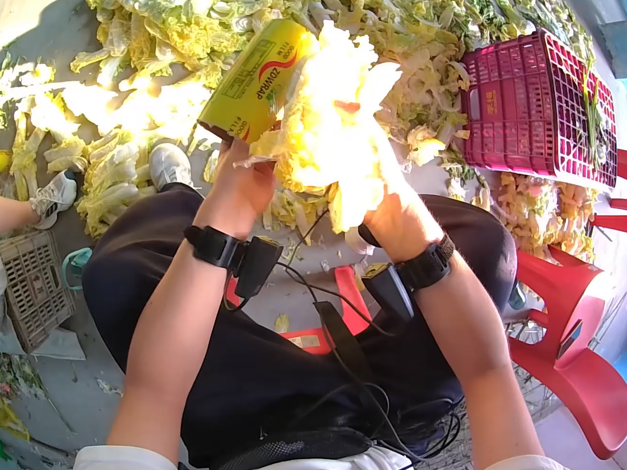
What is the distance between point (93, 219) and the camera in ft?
2.232

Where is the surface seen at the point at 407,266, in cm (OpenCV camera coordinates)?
(10.0, 3.2, 29.8)

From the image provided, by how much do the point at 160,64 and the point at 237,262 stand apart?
2.496ft

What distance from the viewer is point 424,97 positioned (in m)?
0.832

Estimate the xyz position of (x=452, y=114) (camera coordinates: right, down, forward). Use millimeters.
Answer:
(473, -407, 848)

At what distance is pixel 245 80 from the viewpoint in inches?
11.50

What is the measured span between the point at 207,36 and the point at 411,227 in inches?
30.44

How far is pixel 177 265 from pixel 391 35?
857mm

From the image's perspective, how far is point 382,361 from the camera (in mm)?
387

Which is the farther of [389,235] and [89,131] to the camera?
[89,131]

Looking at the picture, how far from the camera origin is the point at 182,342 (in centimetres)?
27.0

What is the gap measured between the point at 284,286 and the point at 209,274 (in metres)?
0.633

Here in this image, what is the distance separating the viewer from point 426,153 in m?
0.849

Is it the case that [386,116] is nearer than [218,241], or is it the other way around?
[218,241]

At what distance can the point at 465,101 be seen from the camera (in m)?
0.811

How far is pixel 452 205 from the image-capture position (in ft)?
1.443

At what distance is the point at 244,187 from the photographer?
0.315 meters

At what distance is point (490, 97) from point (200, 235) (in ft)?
2.919

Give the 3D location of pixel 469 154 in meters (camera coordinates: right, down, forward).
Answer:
(0.523, -0.273, 0.854)

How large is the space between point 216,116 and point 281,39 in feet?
0.412

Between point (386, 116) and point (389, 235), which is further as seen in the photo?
point (386, 116)
